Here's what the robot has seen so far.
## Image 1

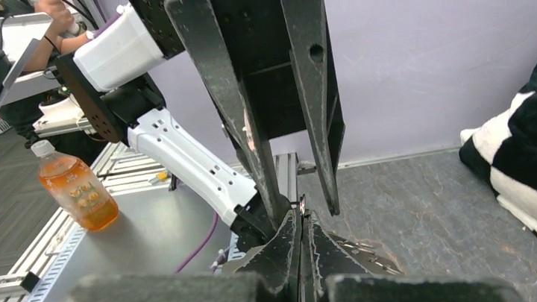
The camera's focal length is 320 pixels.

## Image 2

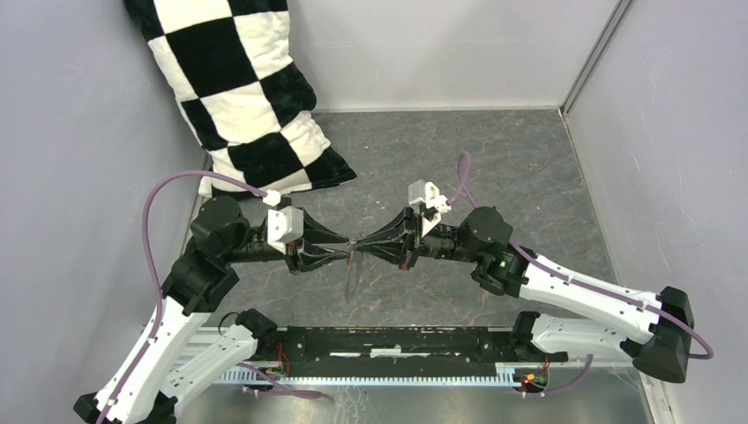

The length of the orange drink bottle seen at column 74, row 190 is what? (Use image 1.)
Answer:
20.6 cm
